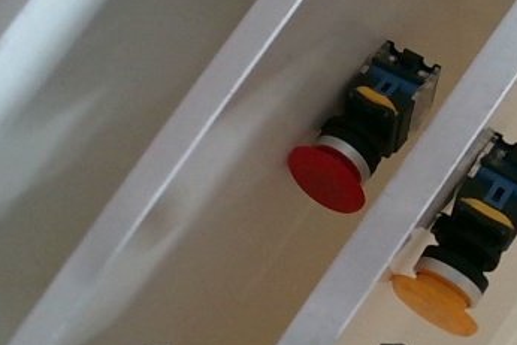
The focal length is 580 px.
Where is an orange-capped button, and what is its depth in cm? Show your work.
Location: (441, 296)
Endpoints: (396, 273), (477, 327)
Size in pixels = sqrt((477 - 396)**2 + (327 - 273)**2) = 97 px
Physical size ~ 3.8 cm
Depth = focal length * physical size / size in pixels = 580 * 3.8 / 97 = 22.7 cm
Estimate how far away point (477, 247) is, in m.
0.236
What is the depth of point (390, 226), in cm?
15.0
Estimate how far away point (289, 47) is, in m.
0.186
